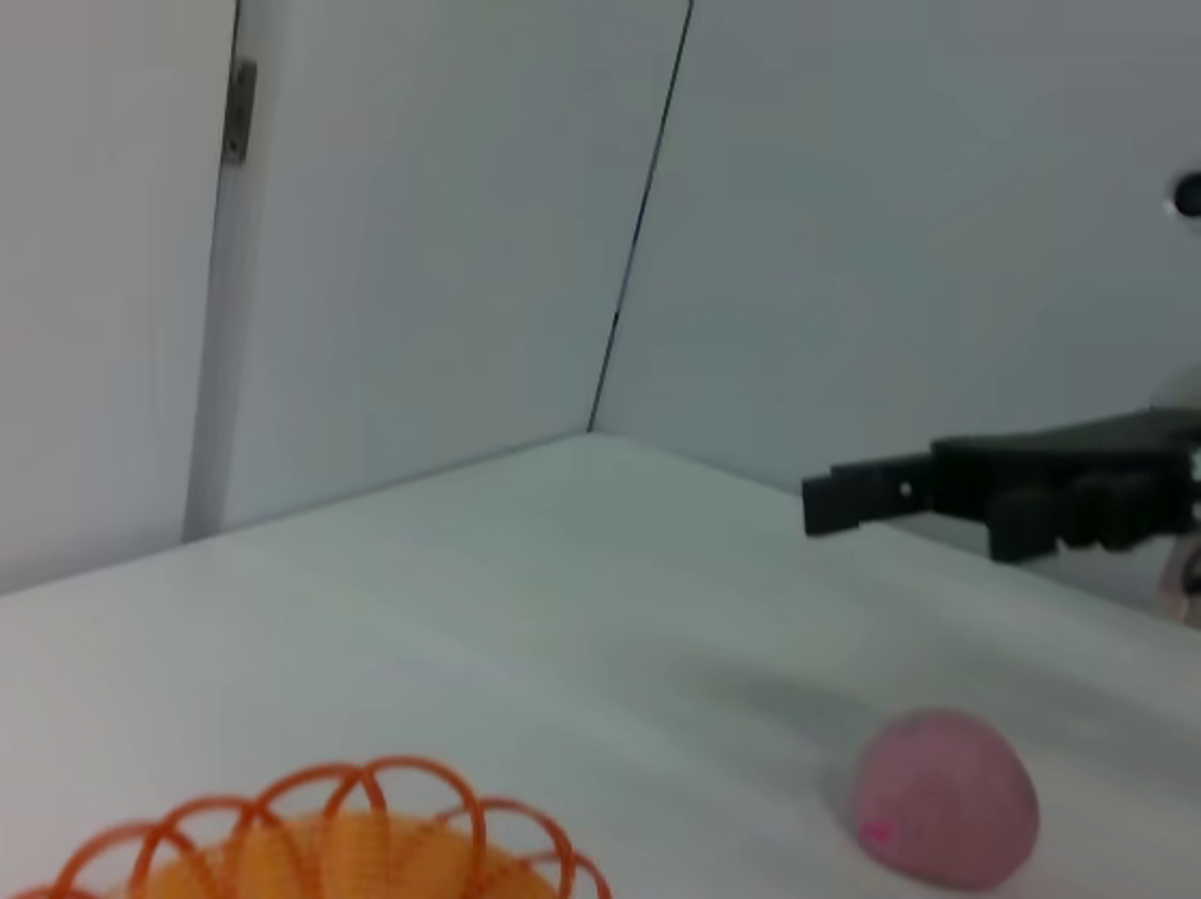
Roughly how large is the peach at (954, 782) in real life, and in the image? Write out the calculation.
Actual size ≈ 6.2 cm
Endpoints: (913, 878), (982, 719)
Size in the image = √((982 − 913)² + (878 − 719)²) = 173 px
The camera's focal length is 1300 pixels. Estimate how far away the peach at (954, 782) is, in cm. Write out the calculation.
Distance = focal length × actual size / size in the image = 1300 × 6.2 / 173 = 46.6 cm
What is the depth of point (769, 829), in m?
0.487
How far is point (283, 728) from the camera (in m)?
0.489
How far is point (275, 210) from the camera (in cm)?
60.8
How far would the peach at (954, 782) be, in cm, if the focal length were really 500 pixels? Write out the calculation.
Distance = focal length × actual size / size in the image = 500 × 6.2 / 173 = 17.9 cm
